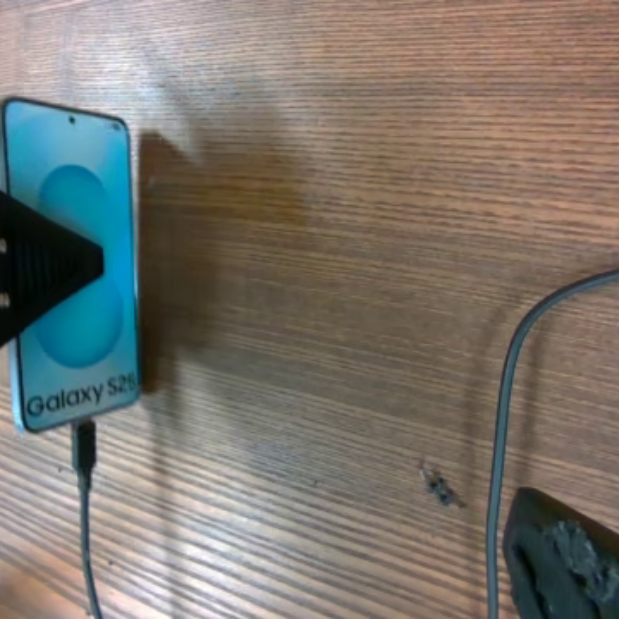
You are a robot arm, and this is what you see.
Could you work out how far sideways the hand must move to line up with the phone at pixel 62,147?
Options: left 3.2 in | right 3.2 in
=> left 3.2 in
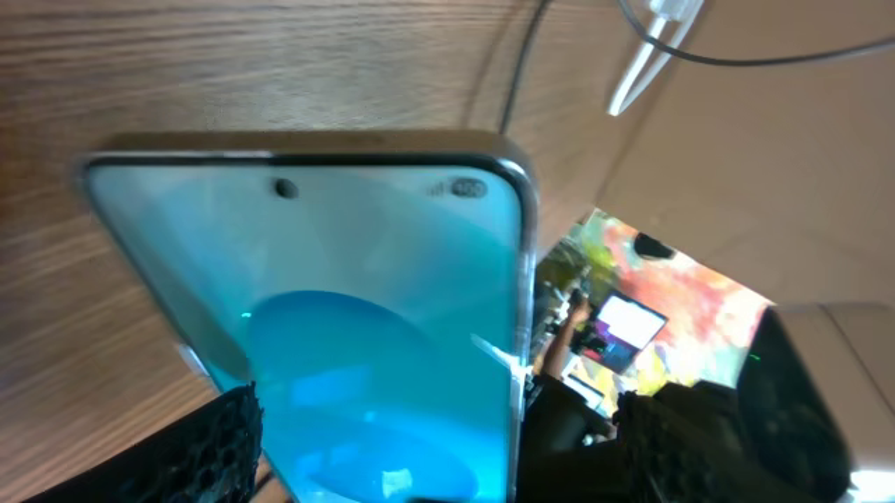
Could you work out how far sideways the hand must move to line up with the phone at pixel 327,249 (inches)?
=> left 0.7 in
